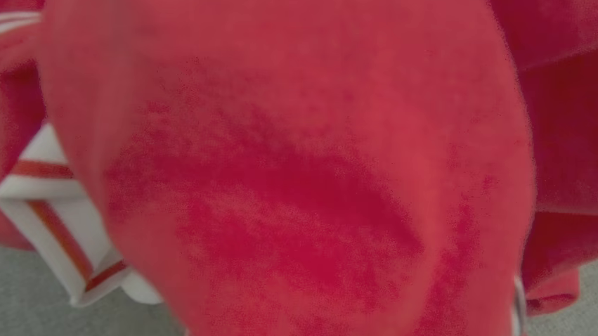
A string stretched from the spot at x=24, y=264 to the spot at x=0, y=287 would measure 1 cm.
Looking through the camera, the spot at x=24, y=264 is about 12 cm away.
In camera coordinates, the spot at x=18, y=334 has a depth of 11 cm.
